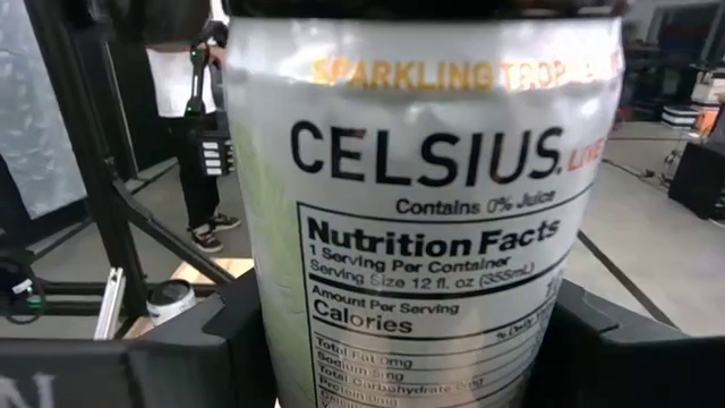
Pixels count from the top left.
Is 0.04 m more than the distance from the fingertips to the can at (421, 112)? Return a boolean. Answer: False
